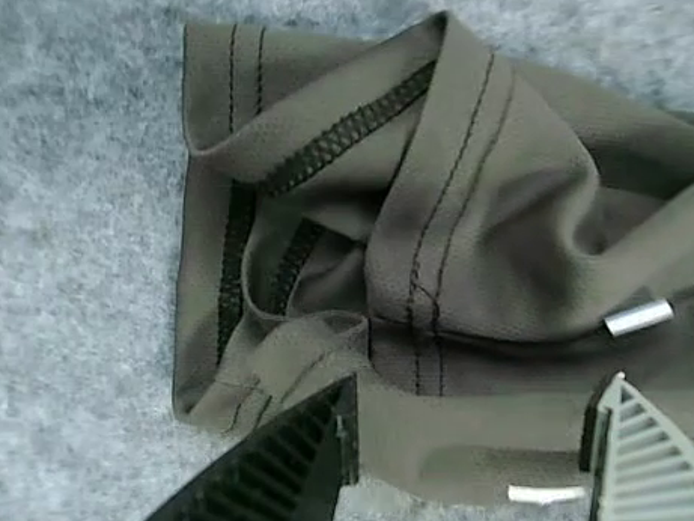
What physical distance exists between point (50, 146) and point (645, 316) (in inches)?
5.90

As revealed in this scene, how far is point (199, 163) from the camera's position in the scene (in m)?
0.169

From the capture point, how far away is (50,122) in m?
0.173

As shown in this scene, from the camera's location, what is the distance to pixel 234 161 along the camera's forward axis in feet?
0.528

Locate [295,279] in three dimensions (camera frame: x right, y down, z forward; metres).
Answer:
(-0.013, 0.005, 0.176)

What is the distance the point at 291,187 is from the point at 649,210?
0.086 m

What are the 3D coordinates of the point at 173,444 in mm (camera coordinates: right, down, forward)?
(-48, 51, 190)

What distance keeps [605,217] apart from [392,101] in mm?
58

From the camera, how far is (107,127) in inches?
6.82

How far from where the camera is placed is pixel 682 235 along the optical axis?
15.3 centimetres

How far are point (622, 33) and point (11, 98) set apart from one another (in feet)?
0.486

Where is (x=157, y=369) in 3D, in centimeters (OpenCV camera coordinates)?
(-5.1, 2.9, 18.6)

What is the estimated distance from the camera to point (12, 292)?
0.182 meters

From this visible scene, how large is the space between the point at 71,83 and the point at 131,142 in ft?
0.062

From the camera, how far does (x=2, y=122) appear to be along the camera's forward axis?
0.569 ft

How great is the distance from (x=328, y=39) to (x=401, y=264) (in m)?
0.055

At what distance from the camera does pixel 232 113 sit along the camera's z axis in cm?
16.7

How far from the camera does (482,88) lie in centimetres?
15.3
